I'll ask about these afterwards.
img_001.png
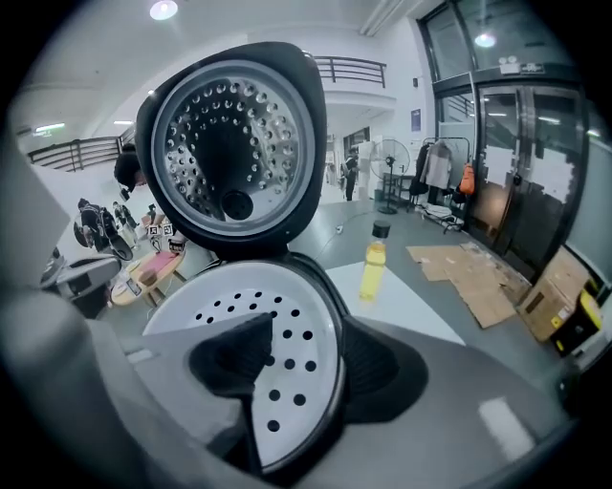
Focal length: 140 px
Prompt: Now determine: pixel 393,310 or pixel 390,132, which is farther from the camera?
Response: Pixel 390,132.

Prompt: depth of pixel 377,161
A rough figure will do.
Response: Roughly 319 centimeters.

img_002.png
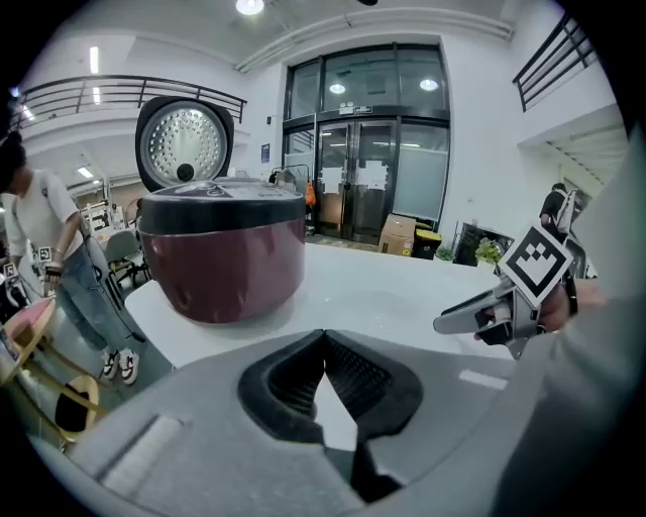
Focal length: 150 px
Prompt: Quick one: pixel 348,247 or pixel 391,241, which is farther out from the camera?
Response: Pixel 348,247.

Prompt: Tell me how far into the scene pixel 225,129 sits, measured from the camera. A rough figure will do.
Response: Roughly 31 centimeters.

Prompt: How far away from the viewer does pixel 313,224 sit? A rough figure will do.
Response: Roughly 354 centimeters.

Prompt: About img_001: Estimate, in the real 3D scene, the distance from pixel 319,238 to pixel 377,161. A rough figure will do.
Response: Roughly 278 centimeters.

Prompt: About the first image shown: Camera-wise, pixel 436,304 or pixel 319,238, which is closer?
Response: Pixel 436,304.

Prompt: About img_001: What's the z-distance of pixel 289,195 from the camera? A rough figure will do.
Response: Roughly 19 centimeters.

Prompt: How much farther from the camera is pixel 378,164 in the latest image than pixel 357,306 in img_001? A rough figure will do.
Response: 214 centimeters.

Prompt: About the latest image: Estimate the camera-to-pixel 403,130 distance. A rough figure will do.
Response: Roughly 208 centimeters.

